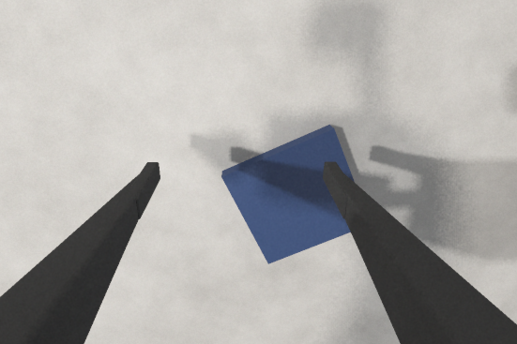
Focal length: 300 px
Distance from the jaw tips to the tile at 290,194 along the approach axis (cm)? Answer: 3.8 centimetres.
Distance from the jaw tips to pixel 165,125 along the approach axis (cm)? Answer: 4.6 centimetres.
Distance from the jaw tips to pixel 315,52 along the approach axis (cm)? Answer: 5.0 centimetres.
